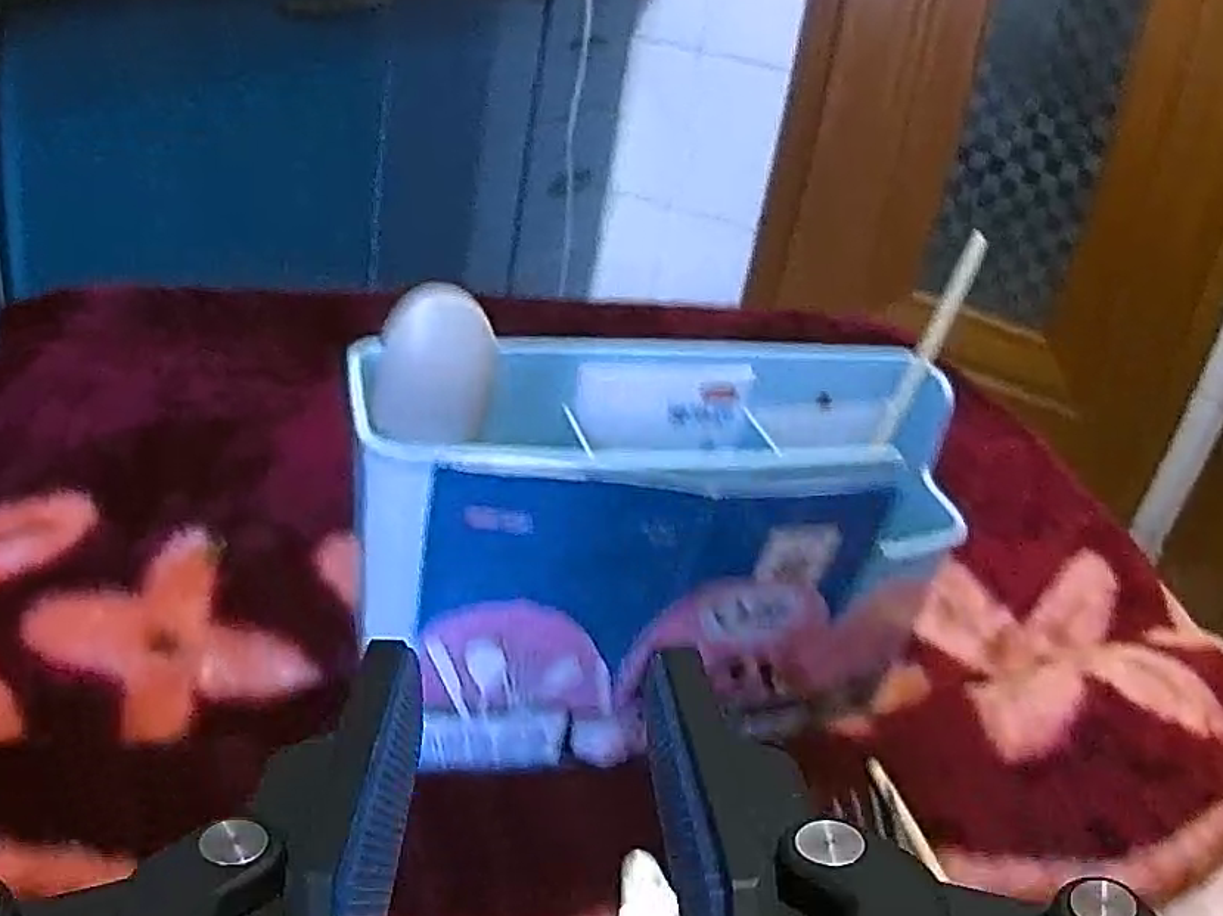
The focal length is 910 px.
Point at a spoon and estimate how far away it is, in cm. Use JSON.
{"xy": [434, 360], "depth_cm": 19.8}
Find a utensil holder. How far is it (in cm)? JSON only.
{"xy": [649, 515], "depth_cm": 21.4}
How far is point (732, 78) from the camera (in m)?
1.474
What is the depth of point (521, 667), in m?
0.241
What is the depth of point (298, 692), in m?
0.288
